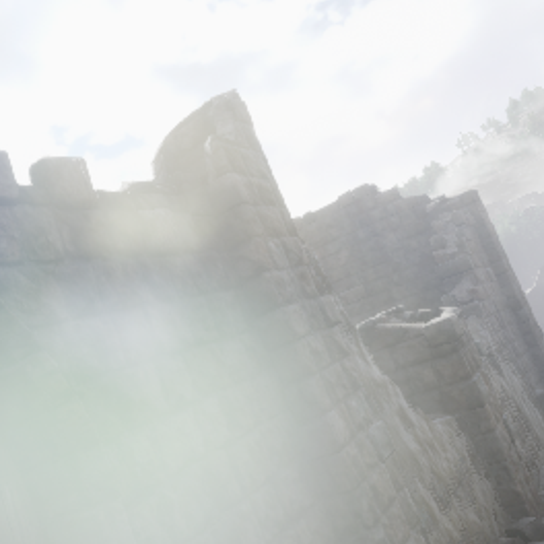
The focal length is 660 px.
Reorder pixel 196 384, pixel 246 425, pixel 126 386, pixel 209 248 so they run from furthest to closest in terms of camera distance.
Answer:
1. pixel 209 248
2. pixel 246 425
3. pixel 196 384
4. pixel 126 386

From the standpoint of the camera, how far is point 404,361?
11.7 meters

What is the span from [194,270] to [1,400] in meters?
2.50

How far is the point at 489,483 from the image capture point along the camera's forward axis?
35.7 feet

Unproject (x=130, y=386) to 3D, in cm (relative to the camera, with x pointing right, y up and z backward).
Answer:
(-101, -81, -455)

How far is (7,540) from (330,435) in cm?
339

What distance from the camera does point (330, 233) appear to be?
2256 cm

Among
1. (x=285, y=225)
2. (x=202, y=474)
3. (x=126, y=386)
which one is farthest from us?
(x=285, y=225)

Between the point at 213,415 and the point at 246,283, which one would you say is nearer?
the point at 213,415

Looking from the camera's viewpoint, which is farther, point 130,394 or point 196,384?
point 196,384

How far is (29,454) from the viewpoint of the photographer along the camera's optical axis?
3860 millimetres

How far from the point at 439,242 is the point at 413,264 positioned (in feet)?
9.23

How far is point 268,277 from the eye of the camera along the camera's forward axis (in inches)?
258

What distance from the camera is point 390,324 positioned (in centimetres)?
1191

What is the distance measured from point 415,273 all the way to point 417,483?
13.6 metres

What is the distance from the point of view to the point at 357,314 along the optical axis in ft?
73.2

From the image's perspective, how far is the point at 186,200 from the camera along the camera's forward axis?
6314 mm

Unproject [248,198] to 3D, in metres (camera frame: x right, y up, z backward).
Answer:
(-0.28, 0.73, -6.73)

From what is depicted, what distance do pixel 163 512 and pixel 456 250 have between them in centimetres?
1532

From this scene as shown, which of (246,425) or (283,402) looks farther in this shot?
(283,402)

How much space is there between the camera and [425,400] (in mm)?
11574

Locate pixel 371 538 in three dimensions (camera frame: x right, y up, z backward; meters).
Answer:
(0.83, -2.39, -6.22)

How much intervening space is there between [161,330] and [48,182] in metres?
1.47
